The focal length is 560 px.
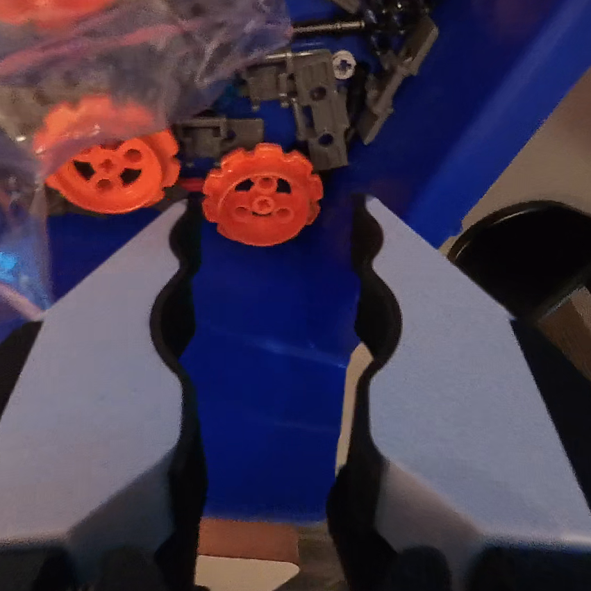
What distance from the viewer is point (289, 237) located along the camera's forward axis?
18.9 cm

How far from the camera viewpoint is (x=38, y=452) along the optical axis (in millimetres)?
71

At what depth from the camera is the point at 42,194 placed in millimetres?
123

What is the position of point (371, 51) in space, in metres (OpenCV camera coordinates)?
(0.022, -0.071, 0.159)

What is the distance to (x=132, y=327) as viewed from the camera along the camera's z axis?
9.1cm

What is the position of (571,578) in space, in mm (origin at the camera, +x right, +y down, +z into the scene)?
(29, 29, 61)

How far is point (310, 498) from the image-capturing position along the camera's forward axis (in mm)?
160

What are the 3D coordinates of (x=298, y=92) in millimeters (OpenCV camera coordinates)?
(1, -61, 163)

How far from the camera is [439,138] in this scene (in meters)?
0.141

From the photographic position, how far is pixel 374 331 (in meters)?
0.108

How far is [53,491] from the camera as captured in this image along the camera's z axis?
6.7 centimetres

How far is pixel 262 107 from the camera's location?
6.69 inches
